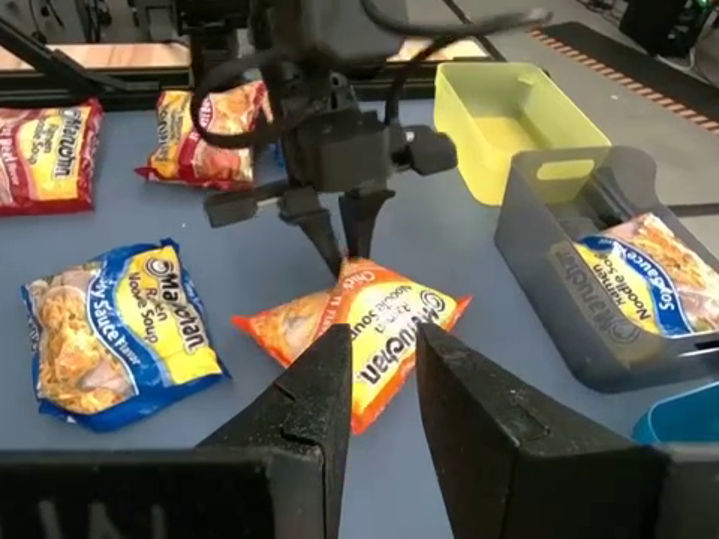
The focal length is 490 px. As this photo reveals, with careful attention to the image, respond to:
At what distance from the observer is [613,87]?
8.690 feet

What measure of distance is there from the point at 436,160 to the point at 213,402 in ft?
0.738

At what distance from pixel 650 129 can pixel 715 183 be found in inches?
16.94

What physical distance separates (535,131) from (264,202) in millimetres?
374

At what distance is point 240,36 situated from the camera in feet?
1.808

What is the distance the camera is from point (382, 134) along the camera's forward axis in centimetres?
28.2

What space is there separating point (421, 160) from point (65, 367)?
0.882 ft

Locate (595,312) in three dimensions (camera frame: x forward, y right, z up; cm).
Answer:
(33.0, 15.9, -2.9)

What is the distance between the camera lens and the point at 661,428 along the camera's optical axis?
0.301 meters

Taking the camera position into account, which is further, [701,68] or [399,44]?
[701,68]

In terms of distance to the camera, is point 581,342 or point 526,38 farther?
point 526,38

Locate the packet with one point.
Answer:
[373, 330]

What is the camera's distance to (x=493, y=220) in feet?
1.544

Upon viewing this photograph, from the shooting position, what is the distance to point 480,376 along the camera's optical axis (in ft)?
0.262

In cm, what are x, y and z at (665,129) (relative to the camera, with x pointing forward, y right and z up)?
(237.9, 149.0, 68.2)

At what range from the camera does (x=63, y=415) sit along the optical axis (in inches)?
11.31

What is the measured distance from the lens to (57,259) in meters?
0.385

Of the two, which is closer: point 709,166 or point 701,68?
point 709,166
